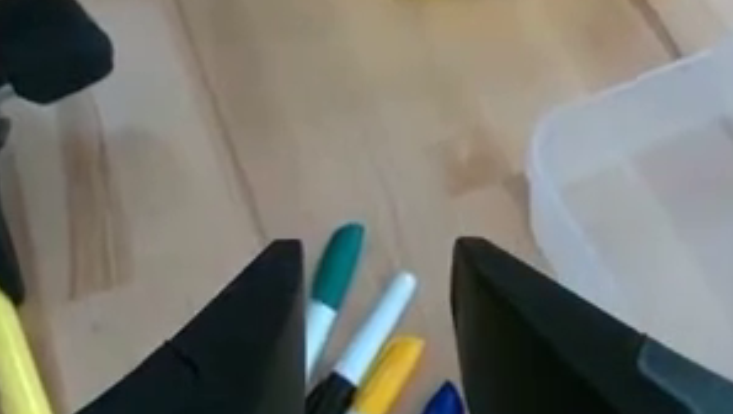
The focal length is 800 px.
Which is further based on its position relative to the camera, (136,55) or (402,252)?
(136,55)

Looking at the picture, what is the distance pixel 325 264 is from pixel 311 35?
121 millimetres

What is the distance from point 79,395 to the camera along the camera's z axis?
329 millimetres

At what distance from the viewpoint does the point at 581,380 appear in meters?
0.071

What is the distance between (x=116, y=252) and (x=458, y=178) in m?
0.156

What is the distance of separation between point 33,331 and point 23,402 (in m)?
0.035

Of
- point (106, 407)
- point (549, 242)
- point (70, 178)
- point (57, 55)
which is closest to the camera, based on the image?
point (106, 407)

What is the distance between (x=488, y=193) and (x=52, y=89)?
0.188m

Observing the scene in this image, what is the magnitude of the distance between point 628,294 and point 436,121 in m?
0.111

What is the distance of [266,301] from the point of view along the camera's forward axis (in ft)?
0.280

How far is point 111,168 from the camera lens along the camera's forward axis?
367 mm

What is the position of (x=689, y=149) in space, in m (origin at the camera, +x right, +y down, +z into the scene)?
(0.143, -0.026, 0.365)

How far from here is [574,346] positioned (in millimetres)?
77

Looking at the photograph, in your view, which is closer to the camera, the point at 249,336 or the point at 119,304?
the point at 249,336

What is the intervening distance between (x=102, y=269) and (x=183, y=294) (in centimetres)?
3.9

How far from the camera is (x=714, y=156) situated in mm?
363

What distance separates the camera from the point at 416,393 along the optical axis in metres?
0.327

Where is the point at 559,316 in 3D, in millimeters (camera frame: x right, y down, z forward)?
(19, 11, 83)

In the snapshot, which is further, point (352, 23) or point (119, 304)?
point (352, 23)

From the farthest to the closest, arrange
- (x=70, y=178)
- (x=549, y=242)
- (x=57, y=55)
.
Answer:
(x=70, y=178) > (x=549, y=242) > (x=57, y=55)

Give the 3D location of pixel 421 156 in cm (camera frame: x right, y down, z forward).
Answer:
(2.4, -2.3, 36.6)

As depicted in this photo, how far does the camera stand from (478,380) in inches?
3.79

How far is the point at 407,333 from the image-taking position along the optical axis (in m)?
0.336
